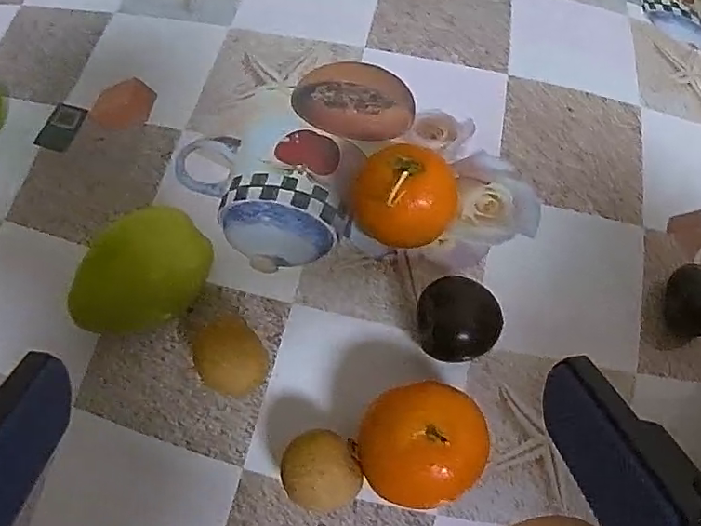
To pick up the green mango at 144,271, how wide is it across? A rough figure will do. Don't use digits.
Four centimetres
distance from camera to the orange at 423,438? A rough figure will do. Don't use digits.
Fifteen centimetres
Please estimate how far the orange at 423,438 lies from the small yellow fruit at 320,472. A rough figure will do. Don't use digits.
Three centimetres
